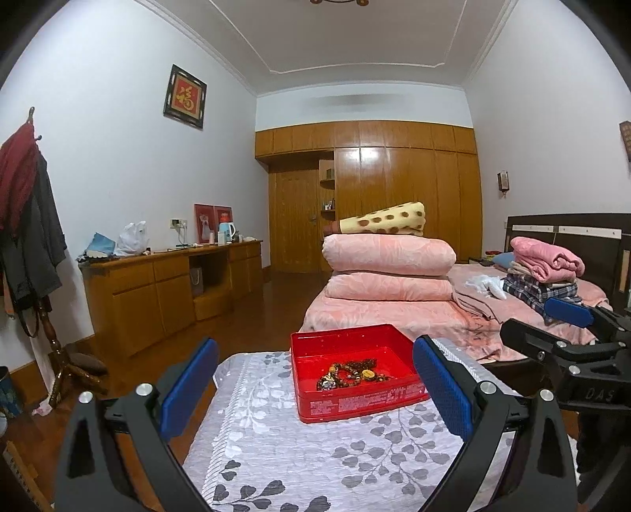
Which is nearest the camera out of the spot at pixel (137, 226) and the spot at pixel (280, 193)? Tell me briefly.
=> It looks like the spot at pixel (137, 226) is nearer.
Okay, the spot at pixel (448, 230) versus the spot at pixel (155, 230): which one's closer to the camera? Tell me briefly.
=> Pretty sure it's the spot at pixel (155, 230).
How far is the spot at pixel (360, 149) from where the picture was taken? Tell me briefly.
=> Maybe 10.7ft.
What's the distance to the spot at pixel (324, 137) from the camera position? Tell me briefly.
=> I'd say 11.0ft.
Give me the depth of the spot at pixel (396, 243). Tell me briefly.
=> 3.6ft or so.
